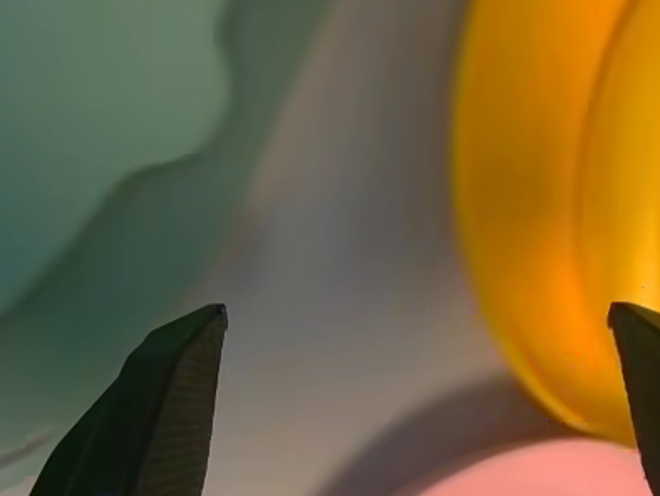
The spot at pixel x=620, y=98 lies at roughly 7.7 in from the camera.
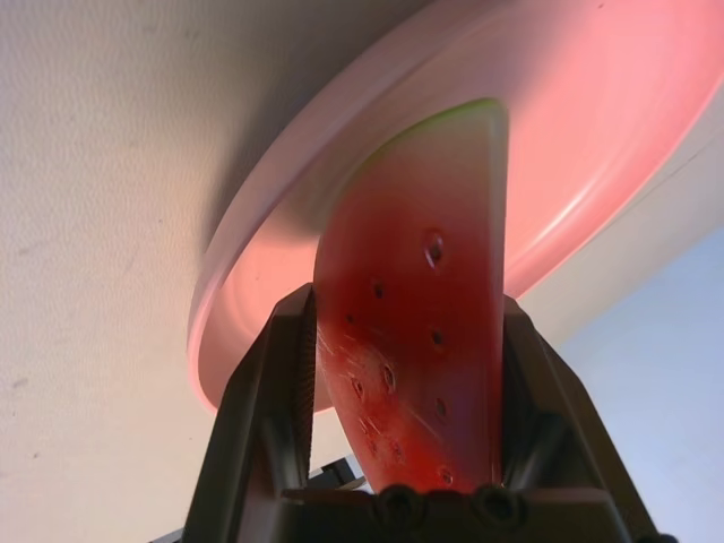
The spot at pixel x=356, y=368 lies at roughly 4.6 in from the camera.
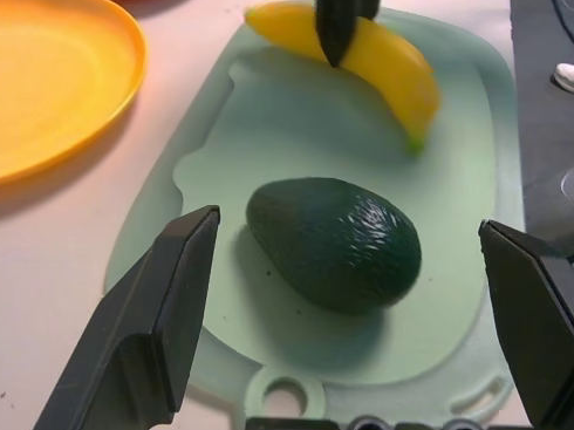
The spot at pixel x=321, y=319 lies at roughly 8.3 in from the camera.
